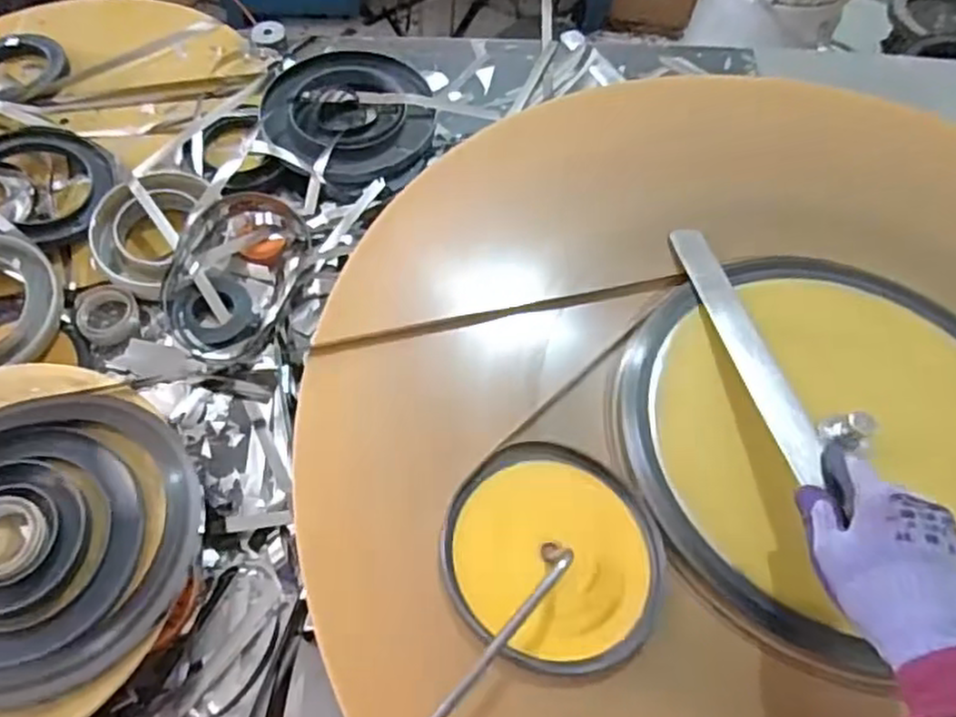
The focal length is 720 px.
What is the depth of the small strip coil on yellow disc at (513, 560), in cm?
51.7
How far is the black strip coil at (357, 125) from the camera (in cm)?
78.8
